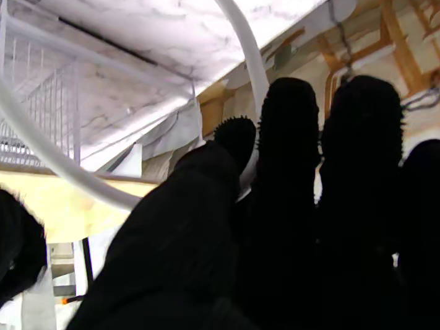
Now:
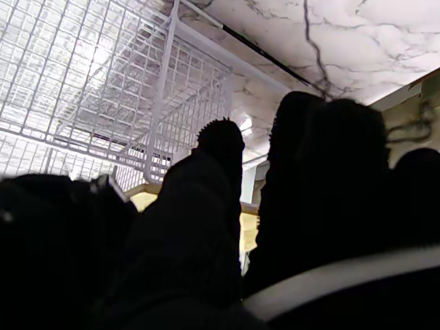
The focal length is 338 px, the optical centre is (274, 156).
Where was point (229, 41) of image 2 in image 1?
[68, 31]
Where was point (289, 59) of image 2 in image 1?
[132, 44]
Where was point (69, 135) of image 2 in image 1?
out of view
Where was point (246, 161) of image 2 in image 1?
[117, 140]
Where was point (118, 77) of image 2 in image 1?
out of view
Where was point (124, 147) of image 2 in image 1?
out of view
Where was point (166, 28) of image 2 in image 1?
out of view
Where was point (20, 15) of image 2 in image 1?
out of view
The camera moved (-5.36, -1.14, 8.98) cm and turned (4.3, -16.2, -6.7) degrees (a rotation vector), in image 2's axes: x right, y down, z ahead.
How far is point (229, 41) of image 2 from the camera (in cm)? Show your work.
In image 1: (68, 31)
Lens distortion: small
Without the rotation = (68, 31) rotated by (-4.3, 16.2, 6.7) degrees = (197, 56)
Parallax in x = 197 - 229 = -32 px
Pixels from centre = 197 - 274 = -77 px
Depth = (focal length × move right - pixels from centre × move ahead) / parallax = (338 × (-5.36) - (-77) × 8.98) / (-32) = (-1811.68 - (-691.46)) / (-32) = -1120.22 / (-32) = 35.0 cm
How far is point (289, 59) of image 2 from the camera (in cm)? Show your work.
In image 1: (132, 44)
Lens distortion: small
Without the rotation = (132, 44) rotated by (-4.3, 16.2, 6.7) degrees = (248, 69)
Parallax in x = 248 - 289 = -41 px
Pixels from centre = 248 - 274 = -26 px
Depth = (focal length × move right - pixels from centre × move ahead) / parallax = (338 × (-5.36) - (-26) × 8.98) / (-41) = (-1811.68 - (-233.48)) / (-41) = -1578.2 / (-41) = 38.5 cm
